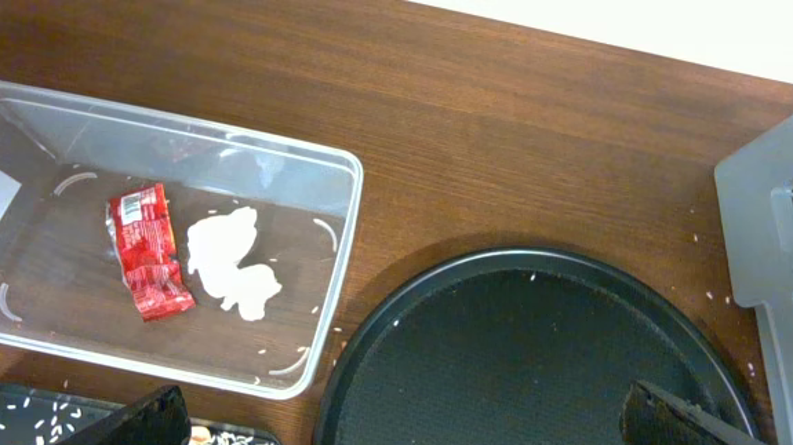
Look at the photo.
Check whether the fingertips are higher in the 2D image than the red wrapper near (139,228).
No.
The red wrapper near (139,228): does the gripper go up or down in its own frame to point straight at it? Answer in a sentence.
In the gripper frame, pointing straight at the red wrapper near (139,228) requires the gripper to move down.
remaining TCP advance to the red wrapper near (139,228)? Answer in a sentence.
Only counting the approach direction, the red wrapper near (139,228) is forward of the fingertip plane by 28.8 centimetres.
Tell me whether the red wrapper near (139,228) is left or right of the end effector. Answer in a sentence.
To center on the red wrapper near (139,228), the arm must translate left.
